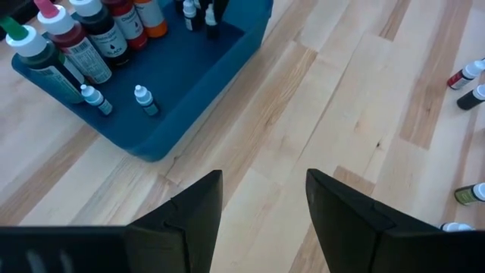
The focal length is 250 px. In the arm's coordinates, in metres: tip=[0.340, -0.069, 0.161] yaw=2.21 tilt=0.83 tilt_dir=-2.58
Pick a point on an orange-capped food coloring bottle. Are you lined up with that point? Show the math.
Orange-capped food coloring bottle: pixel (154, 21)
Going straight down, the gripper lands at: (241, 230)
Error right in the image ≈ -0.122 m
Error up in the image ≈ 0.263 m
Image right, in the arm's axes = (cos(yaw), sin(yaw)) = (cos(2.21), sin(2.21)) = (-0.597, 0.803)
Image up, in the arm's axes = (-sin(yaw), cos(yaw)) = (-0.803, -0.597)
Move = error right * image right + error up * image up = -0.122 * (-0.597, 0.803) + 0.263 * (-0.803, -0.597) = (-0.138, -0.255) m
Goal = tip + move = (0.340, -0.069) + (-0.138, -0.255) = (0.202, -0.324) m
Distance to move = sqrt((-0.138)^2 + (-0.255)^2) = 0.290 m
Lined up (within 0.02 m)? 0.290 >= 0.02, so no
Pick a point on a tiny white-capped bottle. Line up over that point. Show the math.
Tiny white-capped bottle: pixel (95, 98)
Going straight down, the gripper lands at: (241, 230)
Error right in the image ≈ -0.168 m
Error up in the image ≈ 0.134 m
Image right, in the arm's axes = (cos(yaw), sin(yaw)) = (cos(2.21), sin(2.21)) = (-0.597, 0.803)
Image up, in the arm's axes = (-sin(yaw), cos(yaw)) = (-0.803, -0.597)
Move = error right * image right + error up * image up = -0.168 * (-0.597, 0.803) + 0.134 * (-0.803, -0.597) = (-0.007, -0.215) m
Goal = tip + move = (0.340, -0.069) + (-0.007, -0.215) = (0.333, -0.284) m
Distance to move = sqrt((-0.007)^2 + (-0.215)^2) = 0.215 m
Lined up before moving (within 0.02 m)? 0.215 >= 0.02, so no
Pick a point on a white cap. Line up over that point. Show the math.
White cap: pixel (31, 45)
Going straight down, the gripper lands at: (241, 230)
Error right in the image ≈ -0.207 m
Error up in the image ≈ 0.153 m
Image right, in the arm's axes = (cos(yaw), sin(yaw)) = (cos(2.21), sin(2.21)) = (-0.597, 0.803)
Image up, in the arm's axes = (-sin(yaw), cos(yaw)) = (-0.803, -0.597)
Move = error right * image right + error up * image up = -0.207 * (-0.597, 0.803) + 0.153 * (-0.803, -0.597) = (0.001, -0.258) m
Goal = tip + move = (0.340, -0.069) + (0.001, -0.258) = (0.341, -0.327) m
Distance to move = sqrt(0.001^2 + (-0.258)^2) = 0.258 m
Lined up before moving (within 0.02 m)? 0.258 >= 0.02, so no
